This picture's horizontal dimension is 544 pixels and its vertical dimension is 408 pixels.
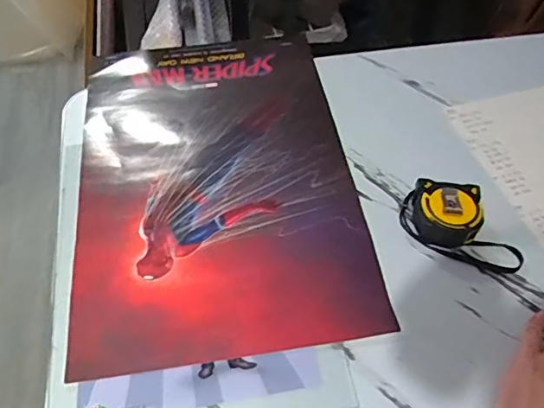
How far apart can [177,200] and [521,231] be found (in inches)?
14.64

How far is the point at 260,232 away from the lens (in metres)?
0.54

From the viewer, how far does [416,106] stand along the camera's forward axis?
2.139 feet

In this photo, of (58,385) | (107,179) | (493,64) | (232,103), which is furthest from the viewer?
(493,64)

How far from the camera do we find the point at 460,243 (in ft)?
1.72

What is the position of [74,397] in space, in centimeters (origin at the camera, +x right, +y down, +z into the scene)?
(-16.9, 16.5, 43.8)

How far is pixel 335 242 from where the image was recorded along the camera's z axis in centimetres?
53.1

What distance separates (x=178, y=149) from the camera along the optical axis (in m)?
0.60

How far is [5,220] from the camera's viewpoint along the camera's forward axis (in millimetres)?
1378

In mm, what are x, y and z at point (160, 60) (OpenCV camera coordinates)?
(-155, -199, 711)

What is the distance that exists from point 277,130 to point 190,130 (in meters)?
0.10

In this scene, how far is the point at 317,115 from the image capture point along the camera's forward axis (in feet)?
2.09

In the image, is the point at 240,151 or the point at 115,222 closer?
the point at 115,222

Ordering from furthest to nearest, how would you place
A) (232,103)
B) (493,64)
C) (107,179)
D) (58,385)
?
(493,64) → (232,103) → (107,179) → (58,385)

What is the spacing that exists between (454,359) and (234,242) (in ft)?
0.78

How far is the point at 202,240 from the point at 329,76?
298mm

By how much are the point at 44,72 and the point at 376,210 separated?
1423mm

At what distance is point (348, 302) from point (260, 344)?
0.311 ft

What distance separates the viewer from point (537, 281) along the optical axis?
20.14 inches

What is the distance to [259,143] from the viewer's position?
0.60 m

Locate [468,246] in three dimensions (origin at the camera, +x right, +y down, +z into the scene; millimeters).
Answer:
(205, 45, 531)

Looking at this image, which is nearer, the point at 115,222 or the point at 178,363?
the point at 178,363

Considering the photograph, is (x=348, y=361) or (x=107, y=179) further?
(x=107, y=179)
